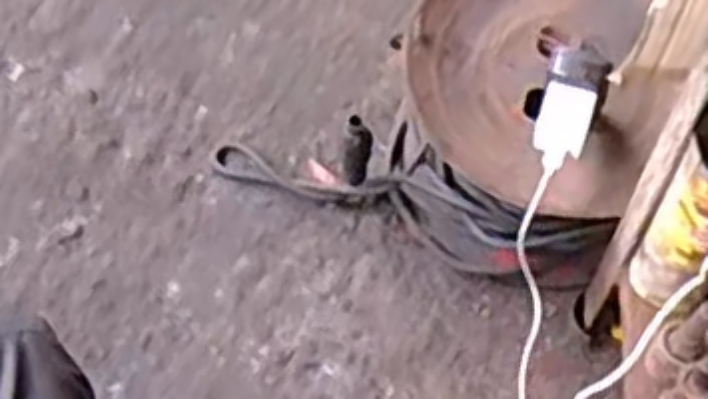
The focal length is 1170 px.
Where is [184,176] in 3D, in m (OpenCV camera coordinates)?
(-0.169, -0.023, 1.167)

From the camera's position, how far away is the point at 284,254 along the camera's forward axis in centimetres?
112.4

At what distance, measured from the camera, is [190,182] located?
1165 millimetres

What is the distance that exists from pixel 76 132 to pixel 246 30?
0.210 metres

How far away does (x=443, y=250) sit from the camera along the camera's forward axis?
1120mm

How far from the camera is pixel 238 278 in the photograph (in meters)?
1.110

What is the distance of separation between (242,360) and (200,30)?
14.84 inches

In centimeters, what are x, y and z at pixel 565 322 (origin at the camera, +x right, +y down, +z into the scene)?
(19.6, 11.4, 107.8)

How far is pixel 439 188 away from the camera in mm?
1077

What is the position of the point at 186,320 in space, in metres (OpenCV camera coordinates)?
(-0.157, 0.113, 1.089)

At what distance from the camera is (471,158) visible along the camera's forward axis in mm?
1026

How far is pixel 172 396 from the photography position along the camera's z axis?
1.056 m

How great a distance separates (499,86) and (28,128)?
1.583 ft

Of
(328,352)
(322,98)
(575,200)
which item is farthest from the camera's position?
(322,98)

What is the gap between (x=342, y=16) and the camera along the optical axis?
1259 mm

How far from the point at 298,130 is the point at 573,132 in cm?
34.6

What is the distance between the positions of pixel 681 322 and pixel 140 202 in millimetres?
550

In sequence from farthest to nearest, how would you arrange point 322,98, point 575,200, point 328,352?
point 322,98 → point 328,352 → point 575,200

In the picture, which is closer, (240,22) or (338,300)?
(338,300)

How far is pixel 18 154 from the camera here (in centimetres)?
117.9

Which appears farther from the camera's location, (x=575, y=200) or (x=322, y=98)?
(x=322, y=98)

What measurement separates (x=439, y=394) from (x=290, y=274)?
0.184m
